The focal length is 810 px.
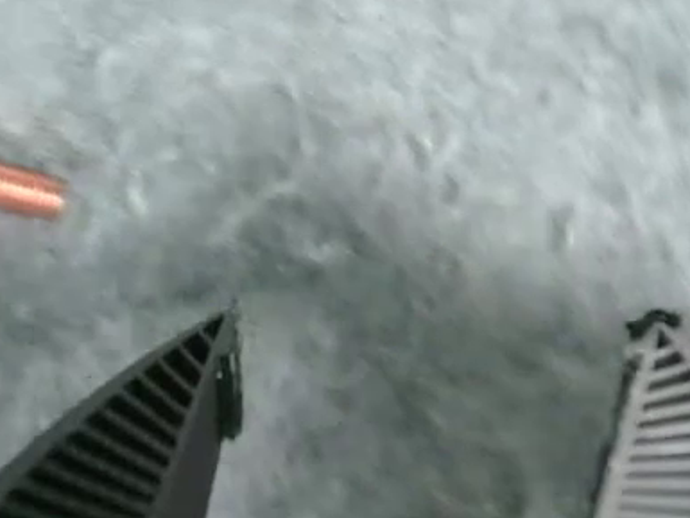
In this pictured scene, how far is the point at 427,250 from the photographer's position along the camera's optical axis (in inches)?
7.74

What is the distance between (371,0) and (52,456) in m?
0.151

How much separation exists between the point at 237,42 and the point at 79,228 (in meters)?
0.060

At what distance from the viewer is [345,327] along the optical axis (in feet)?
0.608

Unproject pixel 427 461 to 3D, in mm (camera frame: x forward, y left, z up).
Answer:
(184, -18, -45)

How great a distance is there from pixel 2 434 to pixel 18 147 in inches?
2.36

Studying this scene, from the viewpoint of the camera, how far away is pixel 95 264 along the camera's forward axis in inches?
6.72

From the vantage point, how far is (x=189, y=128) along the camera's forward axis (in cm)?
18.4

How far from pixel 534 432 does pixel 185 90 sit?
11.4 centimetres

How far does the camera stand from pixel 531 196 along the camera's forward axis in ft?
0.687

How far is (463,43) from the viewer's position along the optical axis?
0.214 meters

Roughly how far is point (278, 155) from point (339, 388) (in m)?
0.056

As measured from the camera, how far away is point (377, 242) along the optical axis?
0.633 ft

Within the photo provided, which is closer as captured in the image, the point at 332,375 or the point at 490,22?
the point at 332,375

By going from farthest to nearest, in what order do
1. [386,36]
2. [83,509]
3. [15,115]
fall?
[386,36] > [15,115] > [83,509]

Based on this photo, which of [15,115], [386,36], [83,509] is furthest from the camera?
[386,36]

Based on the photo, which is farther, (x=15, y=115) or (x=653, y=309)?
(x=653, y=309)

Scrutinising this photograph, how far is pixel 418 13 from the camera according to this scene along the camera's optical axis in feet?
0.697

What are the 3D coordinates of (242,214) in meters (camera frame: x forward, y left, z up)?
(0.184, 0.023, 0.010)

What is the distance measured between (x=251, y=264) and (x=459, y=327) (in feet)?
0.170

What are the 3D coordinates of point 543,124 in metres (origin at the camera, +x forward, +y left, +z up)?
(0.216, -0.053, 0.036)

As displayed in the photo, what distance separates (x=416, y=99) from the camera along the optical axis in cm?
20.6
